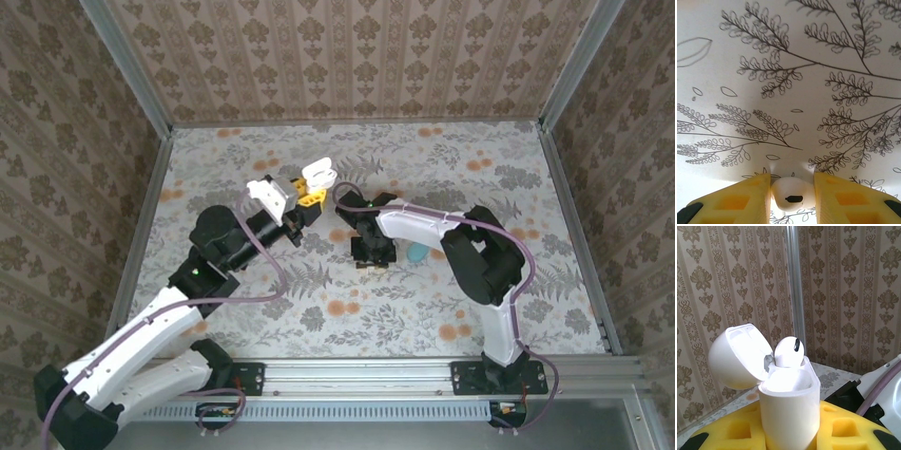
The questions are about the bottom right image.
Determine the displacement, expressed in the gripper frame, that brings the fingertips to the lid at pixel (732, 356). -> Left by 0.018 metres, up by 0.044 metres, back by 0.022 metres.
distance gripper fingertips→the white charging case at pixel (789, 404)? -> 0.040 metres.
